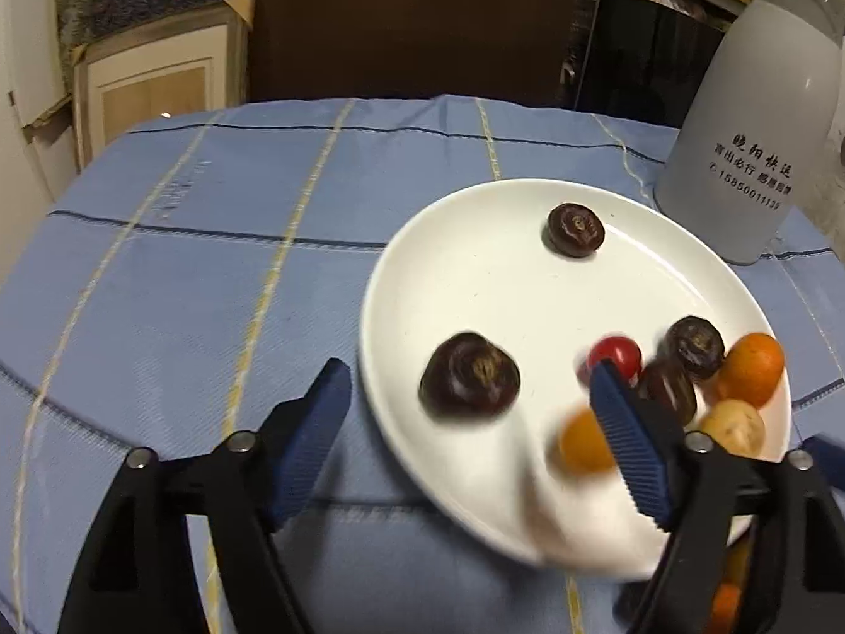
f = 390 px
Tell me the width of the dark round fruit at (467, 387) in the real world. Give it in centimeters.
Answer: 4.2
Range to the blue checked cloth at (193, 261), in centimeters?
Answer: 21.9
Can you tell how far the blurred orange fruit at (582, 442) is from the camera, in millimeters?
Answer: 140
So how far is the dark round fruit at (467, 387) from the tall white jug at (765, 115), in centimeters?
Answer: 30.1
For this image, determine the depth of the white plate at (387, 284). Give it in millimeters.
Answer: 191
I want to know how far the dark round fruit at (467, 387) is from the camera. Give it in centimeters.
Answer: 16.1
